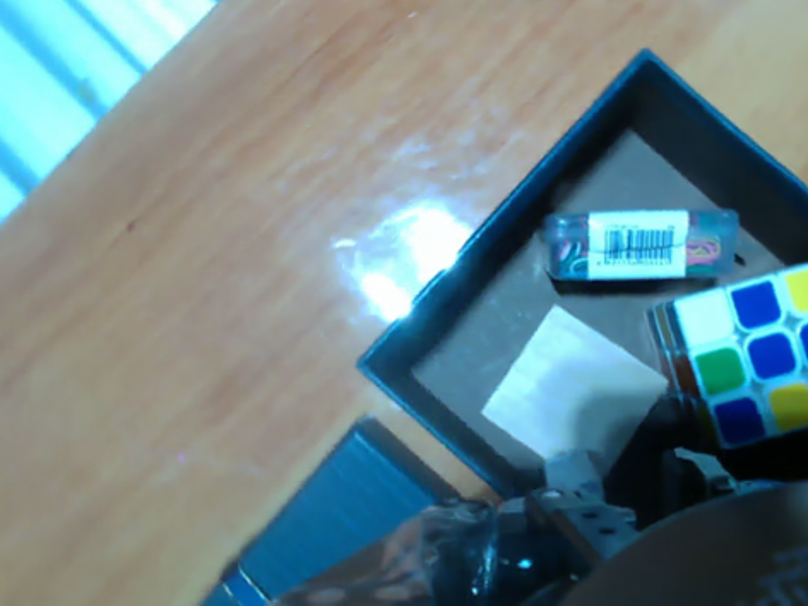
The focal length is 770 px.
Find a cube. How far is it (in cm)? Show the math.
Location: (754, 339)
Edges: (737, 284), (781, 433)
Size in the image = sqrt((781 - 737)^2 + (433 - 284)^2) = 155 px
True size: about 5.4 cm
Depth = focal length * true size / size in the image = 770 * 5.4 / 155 = 26.8 cm
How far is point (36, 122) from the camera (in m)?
0.34
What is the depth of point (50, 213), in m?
0.34
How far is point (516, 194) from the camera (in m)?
0.26
